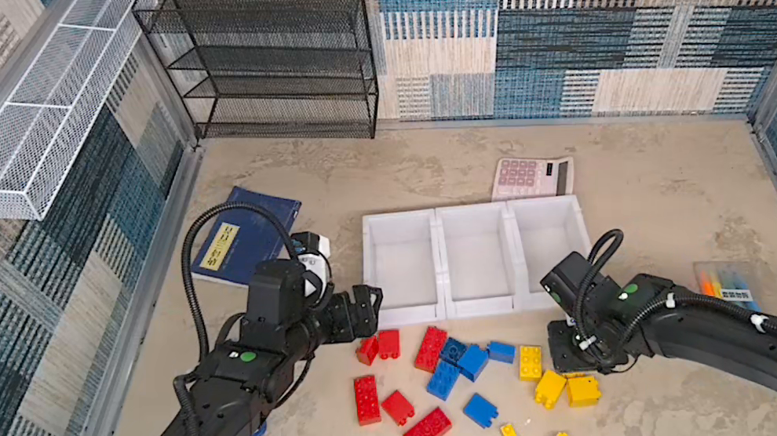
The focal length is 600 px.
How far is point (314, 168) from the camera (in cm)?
116.3
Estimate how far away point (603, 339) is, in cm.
66.4
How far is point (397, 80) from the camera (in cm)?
118.5
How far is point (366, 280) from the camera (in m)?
0.912
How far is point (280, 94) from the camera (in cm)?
117.5
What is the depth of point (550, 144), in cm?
119.2
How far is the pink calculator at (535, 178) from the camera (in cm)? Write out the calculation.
Edge pixels: (494, 178), (576, 178)
Actual size ~ 15.1 cm
Apparent size = 576 - 494 = 82 px
Depth = focal length * actual size / apparent size = 600 * 15.1 / 82 = 110.5 cm
